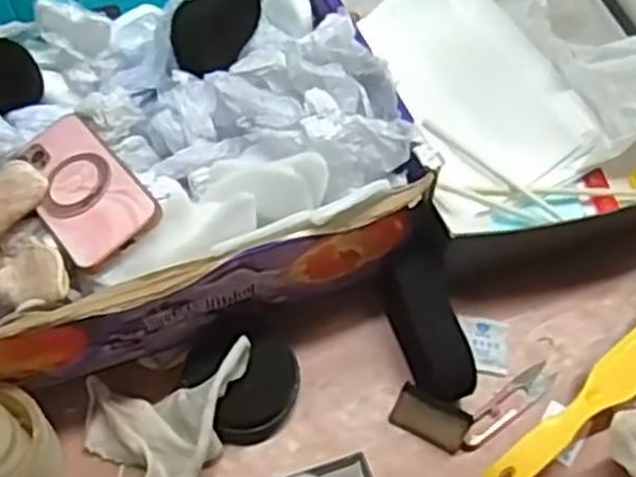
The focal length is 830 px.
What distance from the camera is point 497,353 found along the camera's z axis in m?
0.723

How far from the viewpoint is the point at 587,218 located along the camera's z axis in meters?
0.795

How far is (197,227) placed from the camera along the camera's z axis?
603mm

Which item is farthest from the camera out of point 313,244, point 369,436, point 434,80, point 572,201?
point 434,80

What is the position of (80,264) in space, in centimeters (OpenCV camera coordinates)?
(-17.0, 1.9, 58.2)

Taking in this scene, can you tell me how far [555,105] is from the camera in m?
0.800

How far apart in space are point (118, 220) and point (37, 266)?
6.7 cm

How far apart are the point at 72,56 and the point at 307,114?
0.226 metres

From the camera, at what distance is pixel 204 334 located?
0.685m

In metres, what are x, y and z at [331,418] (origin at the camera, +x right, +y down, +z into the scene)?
(0.011, 0.148, 0.690)

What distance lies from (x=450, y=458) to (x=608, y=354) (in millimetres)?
160

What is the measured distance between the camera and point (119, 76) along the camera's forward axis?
2.320ft

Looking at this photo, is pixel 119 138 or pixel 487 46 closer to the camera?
pixel 119 138

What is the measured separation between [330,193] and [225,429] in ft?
0.680

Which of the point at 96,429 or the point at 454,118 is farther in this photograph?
the point at 454,118

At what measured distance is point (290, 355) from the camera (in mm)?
683

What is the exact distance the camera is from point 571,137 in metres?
0.792

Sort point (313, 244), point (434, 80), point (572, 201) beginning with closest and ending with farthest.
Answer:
point (313, 244) → point (572, 201) → point (434, 80)

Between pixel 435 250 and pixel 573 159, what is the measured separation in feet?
0.673

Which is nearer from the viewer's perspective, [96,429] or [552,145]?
[96,429]

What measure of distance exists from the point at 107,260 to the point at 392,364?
0.269 m

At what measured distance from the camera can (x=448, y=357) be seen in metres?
0.668

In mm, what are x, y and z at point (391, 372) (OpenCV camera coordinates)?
(61, 113, 712)
